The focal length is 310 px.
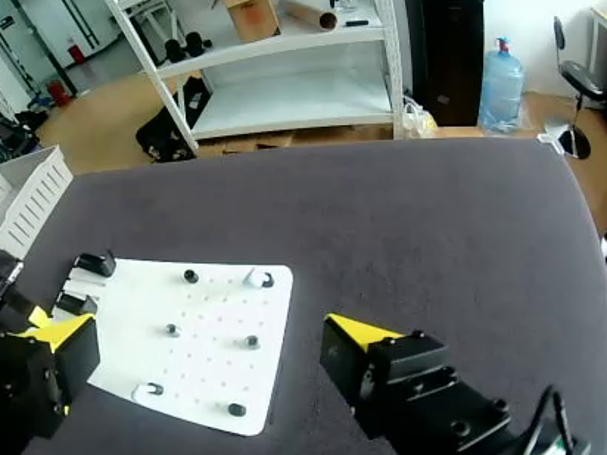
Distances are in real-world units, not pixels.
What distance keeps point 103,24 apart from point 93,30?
170 millimetres

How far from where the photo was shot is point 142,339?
0.878 feet

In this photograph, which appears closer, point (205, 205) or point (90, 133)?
point (205, 205)

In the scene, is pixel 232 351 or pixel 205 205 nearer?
pixel 232 351

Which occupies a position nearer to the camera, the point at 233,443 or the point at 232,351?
the point at 233,443

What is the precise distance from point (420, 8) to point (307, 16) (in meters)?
0.53

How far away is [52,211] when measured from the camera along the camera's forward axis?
445 mm

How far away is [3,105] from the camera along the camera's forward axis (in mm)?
2316

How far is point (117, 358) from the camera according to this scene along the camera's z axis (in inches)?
10.07

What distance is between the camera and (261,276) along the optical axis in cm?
29.6

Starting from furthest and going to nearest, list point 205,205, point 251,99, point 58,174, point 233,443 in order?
point 251,99 → point 58,174 → point 205,205 → point 233,443

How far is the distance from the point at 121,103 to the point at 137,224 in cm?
284.0

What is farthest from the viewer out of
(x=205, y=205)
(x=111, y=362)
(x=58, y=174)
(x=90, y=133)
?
(x=90, y=133)

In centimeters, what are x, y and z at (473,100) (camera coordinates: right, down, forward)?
(90.7, -59.8, 132.0)

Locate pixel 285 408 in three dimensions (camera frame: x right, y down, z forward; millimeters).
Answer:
(-6, 147, 224)

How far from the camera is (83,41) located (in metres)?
2.62

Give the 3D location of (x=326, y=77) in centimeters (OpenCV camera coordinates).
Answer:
(17.2, -85.5, 166.2)

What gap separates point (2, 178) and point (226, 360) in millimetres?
790

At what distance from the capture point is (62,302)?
0.906ft

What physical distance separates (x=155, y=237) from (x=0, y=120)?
2.65m

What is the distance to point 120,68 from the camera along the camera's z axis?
3.11 meters

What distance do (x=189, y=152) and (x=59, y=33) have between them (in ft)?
10.09

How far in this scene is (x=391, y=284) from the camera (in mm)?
277
